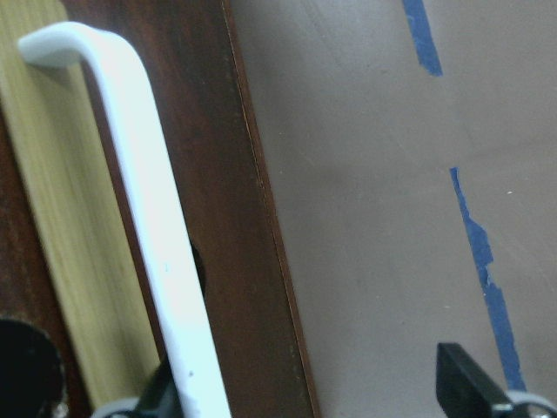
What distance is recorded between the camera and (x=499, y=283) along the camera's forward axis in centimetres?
23.5

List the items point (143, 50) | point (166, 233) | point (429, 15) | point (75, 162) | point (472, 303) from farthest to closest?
point (472, 303) → point (429, 15) → point (143, 50) → point (75, 162) → point (166, 233)

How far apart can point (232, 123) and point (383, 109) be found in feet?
0.297

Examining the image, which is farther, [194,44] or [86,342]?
[194,44]

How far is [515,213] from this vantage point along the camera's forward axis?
8.84 inches

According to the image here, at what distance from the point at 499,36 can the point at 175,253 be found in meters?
0.202

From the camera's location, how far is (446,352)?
137 millimetres

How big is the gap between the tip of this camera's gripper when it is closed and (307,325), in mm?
127

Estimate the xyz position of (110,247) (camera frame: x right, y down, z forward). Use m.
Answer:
(-0.059, 0.013, 0.140)

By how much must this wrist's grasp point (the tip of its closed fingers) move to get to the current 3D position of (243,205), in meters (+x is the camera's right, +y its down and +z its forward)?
(-0.035, -0.061, 0.084)

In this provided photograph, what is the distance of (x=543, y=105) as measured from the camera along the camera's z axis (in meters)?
0.210

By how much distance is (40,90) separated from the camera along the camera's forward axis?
0.127 meters

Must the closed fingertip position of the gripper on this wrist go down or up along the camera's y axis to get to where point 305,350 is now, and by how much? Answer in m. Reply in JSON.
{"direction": "down", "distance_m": 0.041}

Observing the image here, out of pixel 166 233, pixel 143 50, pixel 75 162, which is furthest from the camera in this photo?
pixel 143 50

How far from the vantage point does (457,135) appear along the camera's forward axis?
0.227 metres

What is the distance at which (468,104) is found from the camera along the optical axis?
0.222m

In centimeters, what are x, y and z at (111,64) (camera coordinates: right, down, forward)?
(-4.7, -4.0, 11.2)

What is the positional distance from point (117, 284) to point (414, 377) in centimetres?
20.9

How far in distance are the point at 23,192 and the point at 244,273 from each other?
0.436 feet

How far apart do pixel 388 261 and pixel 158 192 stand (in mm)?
180

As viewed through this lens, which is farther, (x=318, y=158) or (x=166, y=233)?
(x=318, y=158)

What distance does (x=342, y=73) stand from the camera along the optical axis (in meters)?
0.242

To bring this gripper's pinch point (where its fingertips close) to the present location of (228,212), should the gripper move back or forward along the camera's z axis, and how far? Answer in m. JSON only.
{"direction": "forward", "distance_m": 0.069}

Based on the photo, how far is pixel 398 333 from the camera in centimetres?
26.3

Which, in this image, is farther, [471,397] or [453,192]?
[453,192]

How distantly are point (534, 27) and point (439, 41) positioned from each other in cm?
4.5

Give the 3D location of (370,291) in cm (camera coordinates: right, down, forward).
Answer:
(5.9, 5.3, 26.4)
